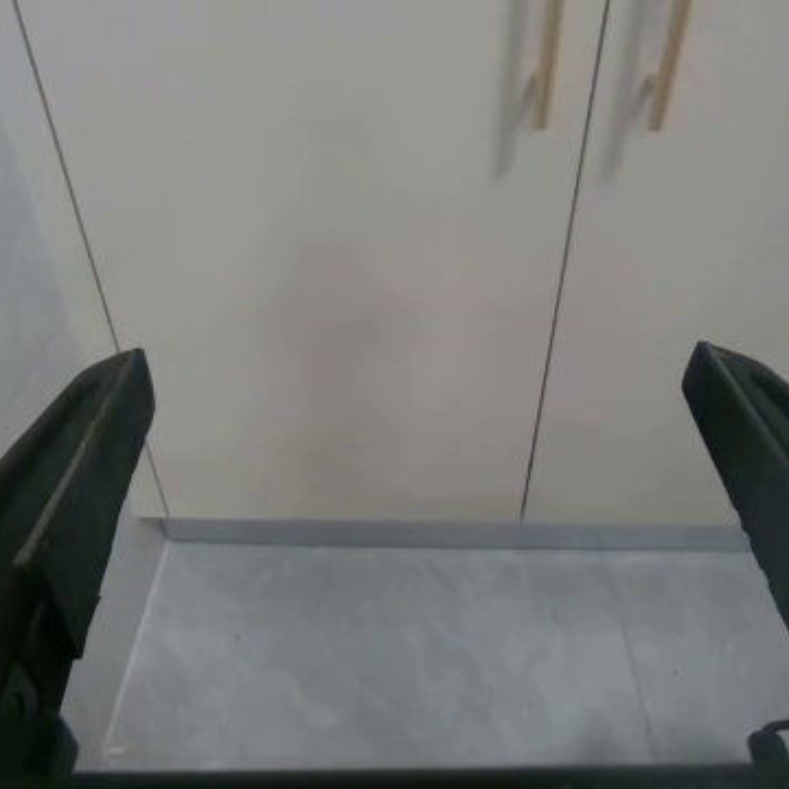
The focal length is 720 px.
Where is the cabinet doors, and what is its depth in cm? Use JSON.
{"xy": [329, 242], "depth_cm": 59.3}
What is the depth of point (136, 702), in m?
0.77
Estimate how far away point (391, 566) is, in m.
0.90
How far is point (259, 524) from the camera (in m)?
0.90
